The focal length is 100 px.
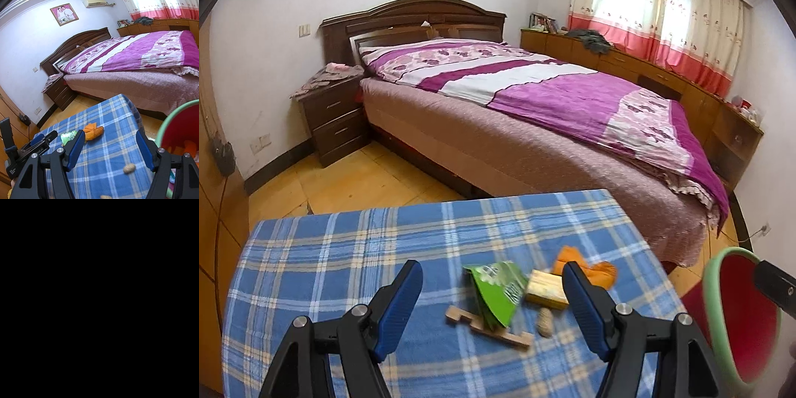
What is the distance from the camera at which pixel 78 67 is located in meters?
1.42

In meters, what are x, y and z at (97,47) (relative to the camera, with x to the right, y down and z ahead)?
(-0.079, -1.162, 1.913)

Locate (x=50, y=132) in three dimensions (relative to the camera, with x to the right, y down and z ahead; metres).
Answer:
(-0.250, 0.154, 0.415)

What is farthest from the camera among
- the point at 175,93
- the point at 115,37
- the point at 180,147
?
the point at 115,37

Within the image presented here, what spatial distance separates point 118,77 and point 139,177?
67.4 cm

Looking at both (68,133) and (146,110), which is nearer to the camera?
(68,133)

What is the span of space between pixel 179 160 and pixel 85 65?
4.593 ft

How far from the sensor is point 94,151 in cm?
23.7

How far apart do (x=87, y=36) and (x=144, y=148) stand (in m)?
2.59

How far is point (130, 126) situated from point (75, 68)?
4.759 feet

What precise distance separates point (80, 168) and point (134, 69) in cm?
64.4

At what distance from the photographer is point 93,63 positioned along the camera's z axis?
3.909ft

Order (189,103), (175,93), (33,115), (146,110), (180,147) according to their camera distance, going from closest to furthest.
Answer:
(189,103), (180,147), (175,93), (146,110), (33,115)

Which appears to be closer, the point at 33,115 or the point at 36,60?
the point at 36,60

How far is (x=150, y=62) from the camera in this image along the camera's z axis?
52.1 centimetres

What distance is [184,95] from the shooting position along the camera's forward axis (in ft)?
1.21

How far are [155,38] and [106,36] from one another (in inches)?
72.02

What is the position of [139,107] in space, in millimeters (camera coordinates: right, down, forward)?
(330, 68, 746)

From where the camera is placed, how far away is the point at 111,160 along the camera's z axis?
0.643 ft

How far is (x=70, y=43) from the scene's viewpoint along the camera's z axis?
184.6 centimetres

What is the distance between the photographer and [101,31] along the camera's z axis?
2.25 metres

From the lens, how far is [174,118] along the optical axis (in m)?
0.17

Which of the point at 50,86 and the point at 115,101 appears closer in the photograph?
the point at 115,101
